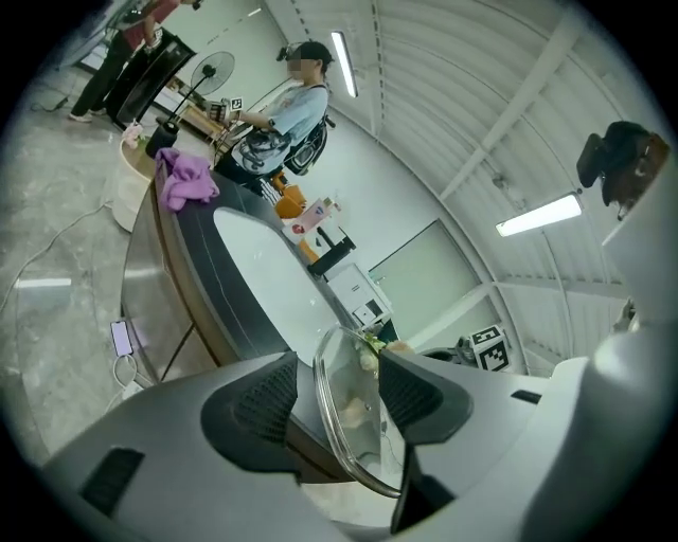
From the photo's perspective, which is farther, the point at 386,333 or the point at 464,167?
the point at 386,333

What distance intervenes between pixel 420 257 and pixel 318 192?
8.008 feet

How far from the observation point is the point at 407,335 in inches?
119.23

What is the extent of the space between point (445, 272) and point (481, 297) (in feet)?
3.114

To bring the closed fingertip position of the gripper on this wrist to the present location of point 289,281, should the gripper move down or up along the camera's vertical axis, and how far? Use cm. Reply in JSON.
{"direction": "up", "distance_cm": 3.6}

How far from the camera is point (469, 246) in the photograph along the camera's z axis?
8.568ft

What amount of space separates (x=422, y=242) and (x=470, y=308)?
171.5 centimetres

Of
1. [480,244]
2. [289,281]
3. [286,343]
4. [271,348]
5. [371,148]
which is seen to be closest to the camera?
[271,348]

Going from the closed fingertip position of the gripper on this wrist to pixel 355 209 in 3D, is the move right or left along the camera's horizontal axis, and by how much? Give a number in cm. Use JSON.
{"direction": "right", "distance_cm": 31.5}

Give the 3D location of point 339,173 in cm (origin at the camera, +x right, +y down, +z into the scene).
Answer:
(1.4, -210.9, 298.6)

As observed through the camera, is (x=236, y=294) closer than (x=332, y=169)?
Yes

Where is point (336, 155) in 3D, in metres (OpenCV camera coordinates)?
(-0.054, -2.579, 2.972)

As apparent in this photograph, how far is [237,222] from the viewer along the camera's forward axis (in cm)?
35.7

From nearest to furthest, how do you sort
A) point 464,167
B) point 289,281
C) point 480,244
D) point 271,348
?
point 271,348 → point 289,281 → point 464,167 → point 480,244

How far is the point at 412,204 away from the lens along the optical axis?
2.789 meters

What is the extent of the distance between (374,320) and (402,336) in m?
1.022

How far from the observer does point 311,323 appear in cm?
37.2

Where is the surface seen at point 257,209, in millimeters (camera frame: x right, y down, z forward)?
(-283, -230, 503)

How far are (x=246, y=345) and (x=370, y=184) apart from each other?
11.102ft

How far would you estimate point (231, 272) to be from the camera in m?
0.238

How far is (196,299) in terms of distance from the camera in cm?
17.3

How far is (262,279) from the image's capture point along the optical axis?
0.318m

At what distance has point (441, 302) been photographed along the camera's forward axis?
2.851 m

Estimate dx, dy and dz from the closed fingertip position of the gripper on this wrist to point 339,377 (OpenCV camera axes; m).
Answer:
(-0.007, 0.157, 0.185)

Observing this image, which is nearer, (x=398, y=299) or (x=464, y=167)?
(x=464, y=167)

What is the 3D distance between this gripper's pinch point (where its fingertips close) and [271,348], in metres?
0.158

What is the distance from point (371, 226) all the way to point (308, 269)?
2.662m
